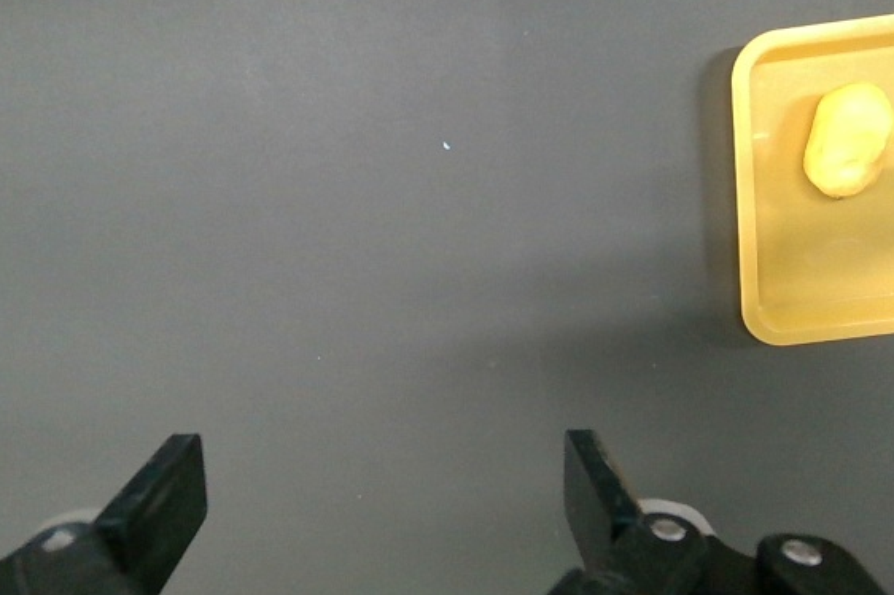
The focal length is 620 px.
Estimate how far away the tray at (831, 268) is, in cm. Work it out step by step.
Real size: about 26.3 cm
Edge pixels: (829, 24), (842, 338)
Apparent size = sqrt((842 - 829)^2 + (338 - 24)^2) = 314 px
Depth = focal length * real size / apparent size = 620 * 26.3 / 314 = 51.9 cm
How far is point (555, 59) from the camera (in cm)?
51.9
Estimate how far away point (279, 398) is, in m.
0.578
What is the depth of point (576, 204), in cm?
53.9
